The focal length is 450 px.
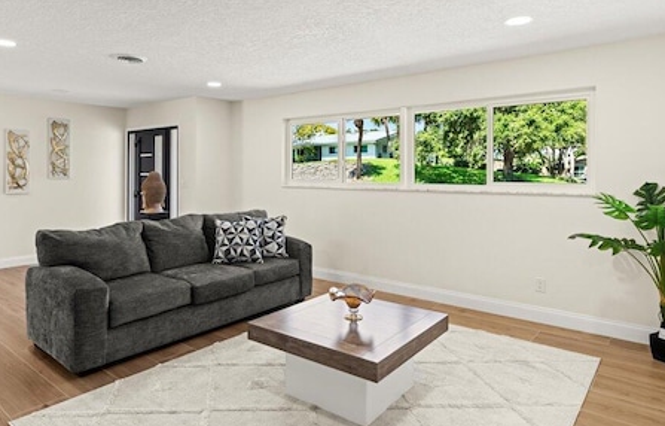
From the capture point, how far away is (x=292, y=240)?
4510 mm

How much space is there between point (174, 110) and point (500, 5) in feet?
15.8

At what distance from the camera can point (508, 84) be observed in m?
4.12

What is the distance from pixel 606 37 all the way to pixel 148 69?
4.06 meters

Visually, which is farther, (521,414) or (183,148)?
(183,148)

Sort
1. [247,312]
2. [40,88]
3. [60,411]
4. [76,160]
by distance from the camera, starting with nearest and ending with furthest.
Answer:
1. [60,411]
2. [247,312]
3. [40,88]
4. [76,160]

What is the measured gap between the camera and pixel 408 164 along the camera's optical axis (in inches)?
192

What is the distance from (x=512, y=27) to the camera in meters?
3.23

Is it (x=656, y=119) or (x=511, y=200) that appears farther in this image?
(x=511, y=200)

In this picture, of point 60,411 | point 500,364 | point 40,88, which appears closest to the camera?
point 60,411

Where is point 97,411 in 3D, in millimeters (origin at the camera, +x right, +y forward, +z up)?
(-1275, 2457, -1072)

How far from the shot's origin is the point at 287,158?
5972 mm

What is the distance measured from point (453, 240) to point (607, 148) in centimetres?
154

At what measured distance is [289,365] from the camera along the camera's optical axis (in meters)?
2.68

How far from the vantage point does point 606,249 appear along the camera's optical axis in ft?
11.3

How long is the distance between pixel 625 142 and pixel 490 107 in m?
1.16

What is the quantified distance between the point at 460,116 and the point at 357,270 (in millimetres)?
2036

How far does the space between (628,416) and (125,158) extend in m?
7.18

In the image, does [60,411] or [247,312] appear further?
[247,312]

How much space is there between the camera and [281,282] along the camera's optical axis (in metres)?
4.18

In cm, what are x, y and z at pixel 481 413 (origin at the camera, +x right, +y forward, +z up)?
(81, 256, -109)

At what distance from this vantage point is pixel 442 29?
3.24 meters

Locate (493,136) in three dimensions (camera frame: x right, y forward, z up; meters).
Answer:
(1.53, 4.36, 0.74)
